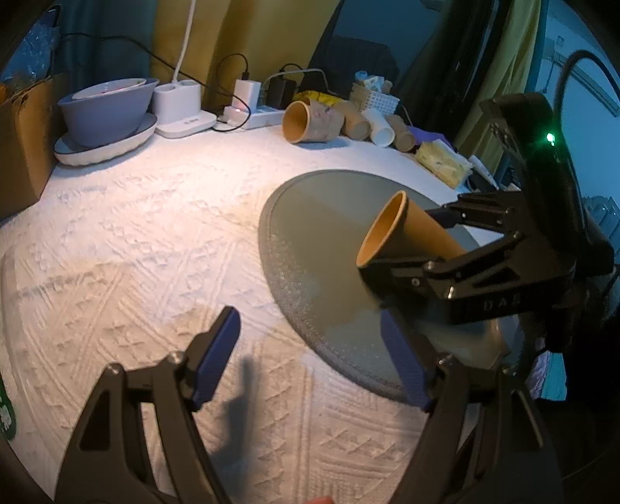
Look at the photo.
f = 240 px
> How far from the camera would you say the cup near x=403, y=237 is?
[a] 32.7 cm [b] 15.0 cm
[b]
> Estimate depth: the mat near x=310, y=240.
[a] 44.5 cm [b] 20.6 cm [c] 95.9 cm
[b]
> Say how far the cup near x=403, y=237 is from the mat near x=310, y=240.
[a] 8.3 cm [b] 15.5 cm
[a]
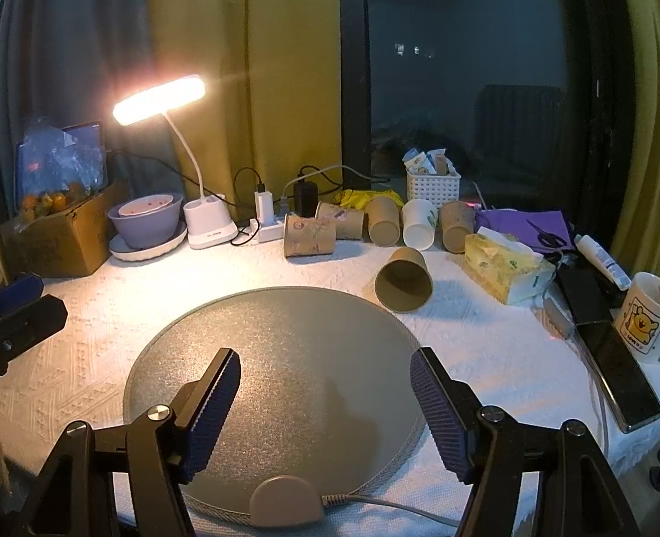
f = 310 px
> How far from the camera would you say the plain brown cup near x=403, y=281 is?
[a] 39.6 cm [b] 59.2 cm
[a]
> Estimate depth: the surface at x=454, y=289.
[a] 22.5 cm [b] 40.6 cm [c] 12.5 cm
[b]
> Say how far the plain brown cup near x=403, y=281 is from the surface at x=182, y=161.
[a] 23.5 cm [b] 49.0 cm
[b]
